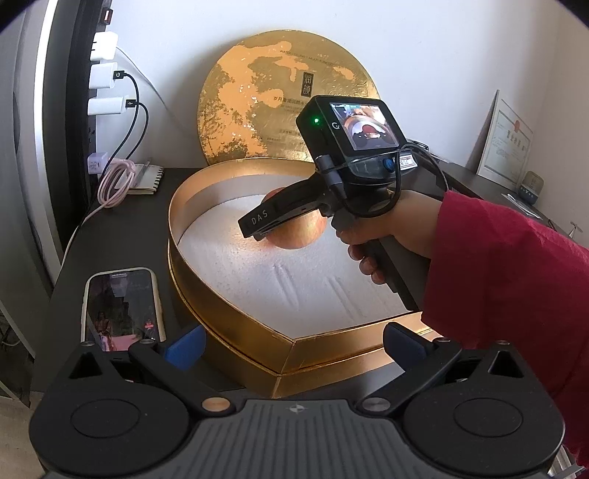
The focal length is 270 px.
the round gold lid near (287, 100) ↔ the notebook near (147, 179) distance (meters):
0.29
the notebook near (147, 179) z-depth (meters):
0.42
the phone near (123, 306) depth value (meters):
0.22
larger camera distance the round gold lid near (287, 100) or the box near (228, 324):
round gold lid
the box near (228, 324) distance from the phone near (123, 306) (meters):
0.13
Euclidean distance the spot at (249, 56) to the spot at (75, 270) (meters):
0.42
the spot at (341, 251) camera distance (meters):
0.38
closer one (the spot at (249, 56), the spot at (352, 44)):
spot at (249, 56)
